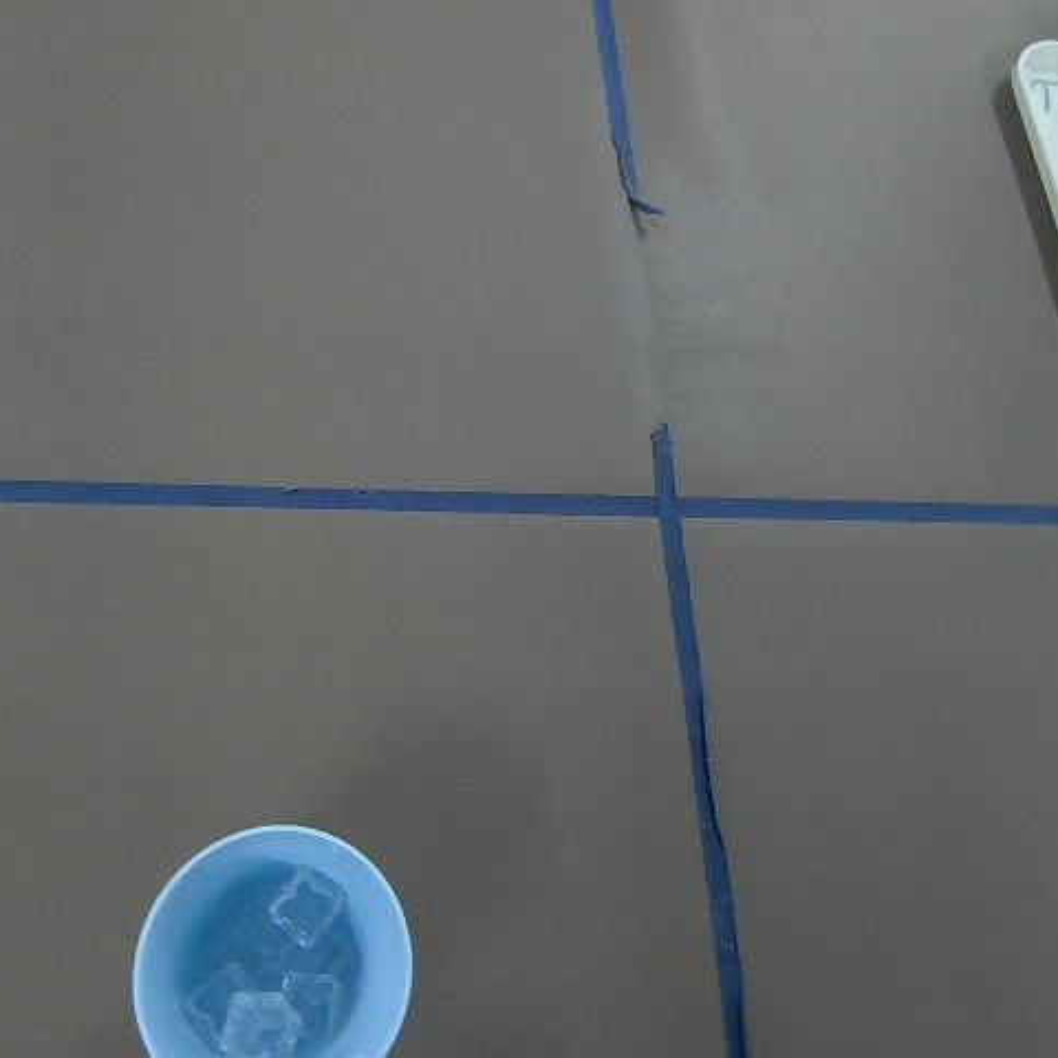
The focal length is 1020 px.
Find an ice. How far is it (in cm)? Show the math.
Pixel: (309, 904)
Endpoints: (285, 888), (329, 925)
Apparent size = √((329 − 285)² + (925 − 888)²) = 57 px
Physical size ≈ 1.9 cm
Distance from the camera = focal length × physical size / apparent size = 1020 × 1.9 / 57 = 34.0 cm
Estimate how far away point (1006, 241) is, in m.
0.544
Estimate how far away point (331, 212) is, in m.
0.481
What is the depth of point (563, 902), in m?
0.385
